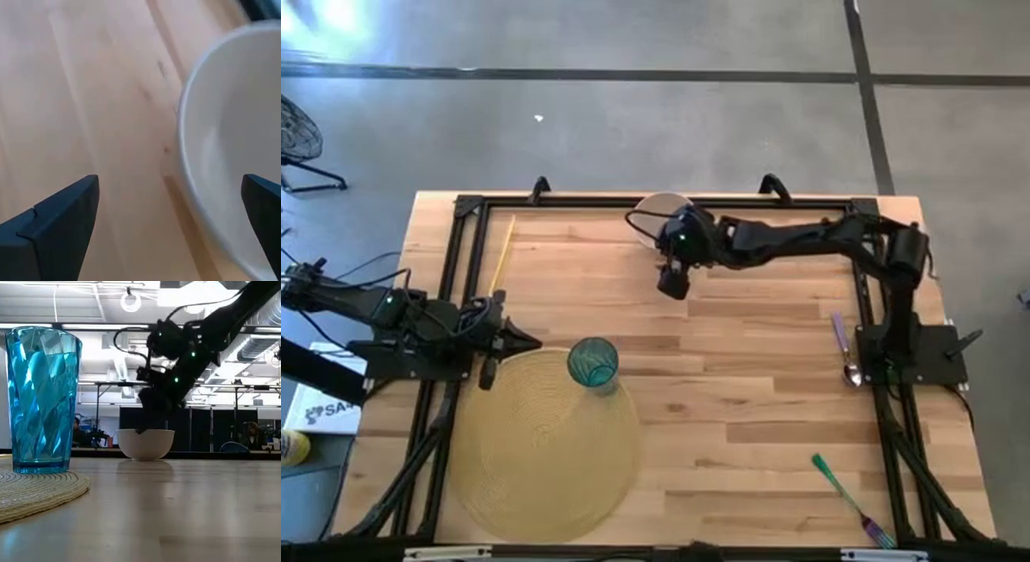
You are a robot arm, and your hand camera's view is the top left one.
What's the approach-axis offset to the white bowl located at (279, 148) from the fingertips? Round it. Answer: around 0.06 metres
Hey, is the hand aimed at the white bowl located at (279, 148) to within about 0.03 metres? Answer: no
